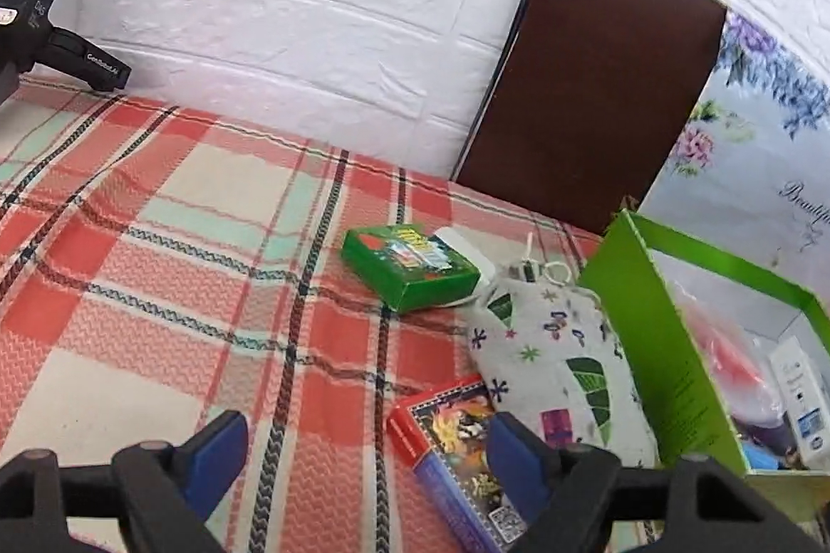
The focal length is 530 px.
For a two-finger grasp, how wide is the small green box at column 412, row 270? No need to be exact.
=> about 69 mm
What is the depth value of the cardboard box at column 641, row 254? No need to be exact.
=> about 300 mm
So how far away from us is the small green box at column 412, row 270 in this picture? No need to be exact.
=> about 289 mm
